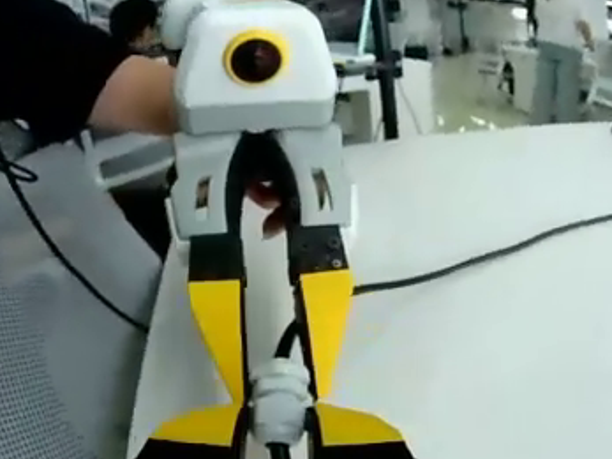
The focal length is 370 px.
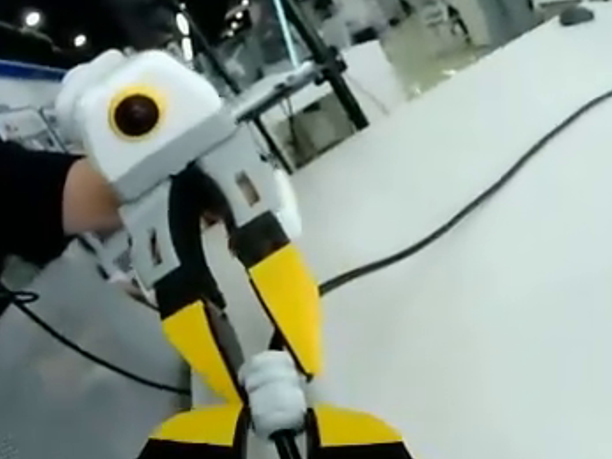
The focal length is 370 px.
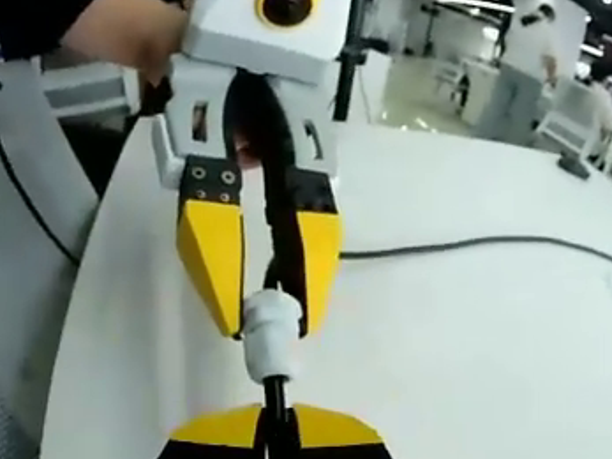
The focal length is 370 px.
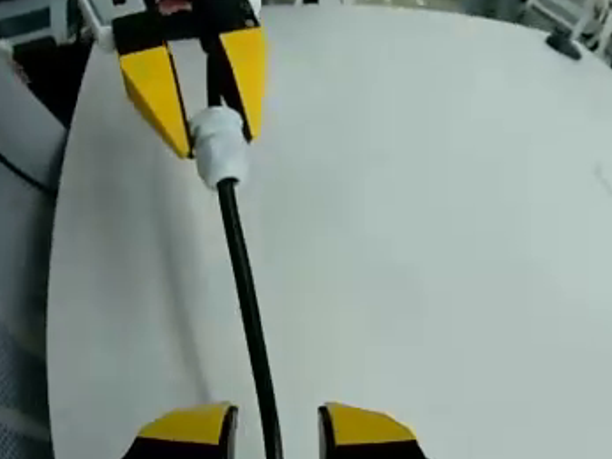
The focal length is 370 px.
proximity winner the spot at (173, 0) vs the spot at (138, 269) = The spot at (173, 0).
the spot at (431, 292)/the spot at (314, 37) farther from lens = The spot at (314, 37).
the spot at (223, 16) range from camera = 5.7 inches.
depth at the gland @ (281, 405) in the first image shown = 4.5 inches.
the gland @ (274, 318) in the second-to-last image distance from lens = 5.1 inches.
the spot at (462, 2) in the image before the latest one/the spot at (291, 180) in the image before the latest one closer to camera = The spot at (291, 180) in the image before the latest one.
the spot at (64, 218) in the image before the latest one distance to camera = 10.8 inches.
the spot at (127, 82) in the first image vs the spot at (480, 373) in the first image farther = The spot at (127, 82) in the first image.
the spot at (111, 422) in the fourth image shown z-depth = 6.5 inches.
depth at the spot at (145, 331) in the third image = 8.6 inches.
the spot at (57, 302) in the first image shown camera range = 8.8 inches.
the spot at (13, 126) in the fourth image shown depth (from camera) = 9.4 inches.
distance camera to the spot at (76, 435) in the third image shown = 5.8 inches.
